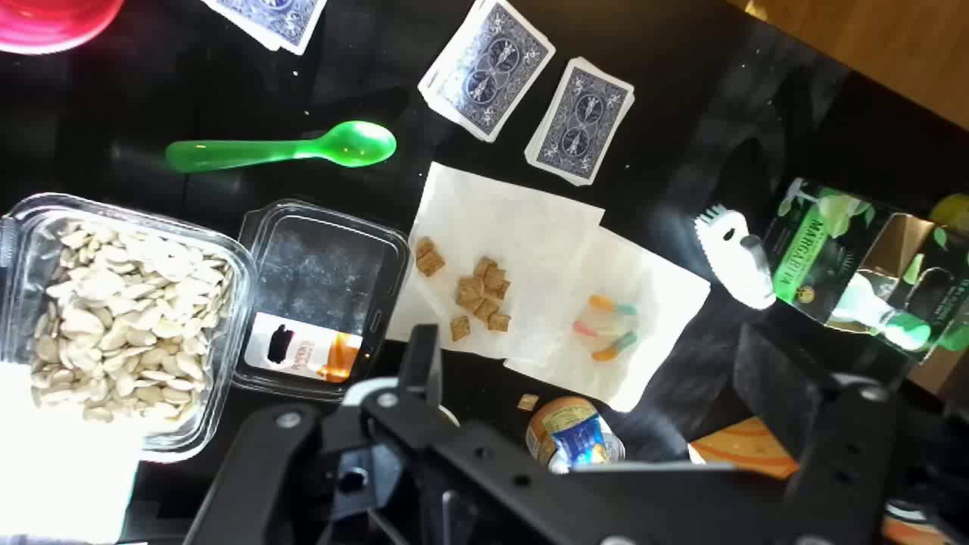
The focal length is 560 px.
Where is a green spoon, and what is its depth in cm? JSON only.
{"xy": [280, 151], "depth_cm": 41.0}
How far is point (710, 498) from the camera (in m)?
0.088
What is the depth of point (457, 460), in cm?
8.8
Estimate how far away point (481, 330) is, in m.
0.524
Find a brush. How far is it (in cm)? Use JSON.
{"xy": [734, 258], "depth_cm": 53.3}
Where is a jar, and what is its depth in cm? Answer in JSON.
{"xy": [563, 431], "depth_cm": 52.9}
